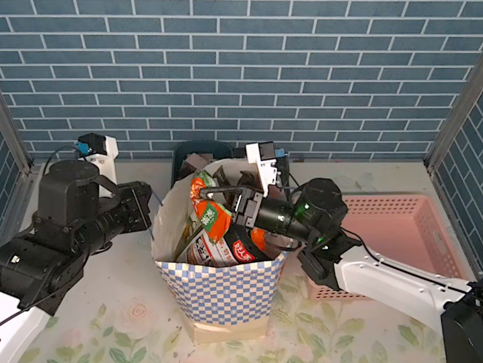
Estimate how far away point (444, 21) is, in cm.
95.7
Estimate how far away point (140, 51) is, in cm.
100.9
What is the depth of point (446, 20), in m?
0.955
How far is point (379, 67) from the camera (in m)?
1.045
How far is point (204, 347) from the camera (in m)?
0.892
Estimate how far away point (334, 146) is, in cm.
124.3
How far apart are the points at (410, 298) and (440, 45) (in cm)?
73.4
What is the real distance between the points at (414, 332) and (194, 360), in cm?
47.4
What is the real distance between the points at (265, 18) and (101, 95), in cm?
45.3
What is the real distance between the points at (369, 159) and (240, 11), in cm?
61.0
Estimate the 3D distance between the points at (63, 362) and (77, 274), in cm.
47.0
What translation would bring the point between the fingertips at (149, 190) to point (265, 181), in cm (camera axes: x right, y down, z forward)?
18.7, -1.4, 0.8
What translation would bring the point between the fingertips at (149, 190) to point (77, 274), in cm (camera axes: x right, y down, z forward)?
-5.5, 10.1, -19.9
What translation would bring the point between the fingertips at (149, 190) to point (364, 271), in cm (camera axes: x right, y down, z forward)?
31.5, 11.6, -9.3
